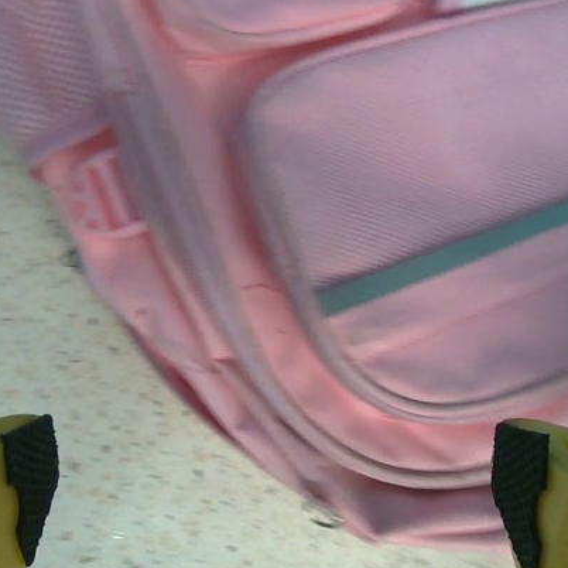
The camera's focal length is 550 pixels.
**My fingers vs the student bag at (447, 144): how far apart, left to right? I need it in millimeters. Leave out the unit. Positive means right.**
68

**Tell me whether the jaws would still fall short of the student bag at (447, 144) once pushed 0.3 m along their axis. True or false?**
False

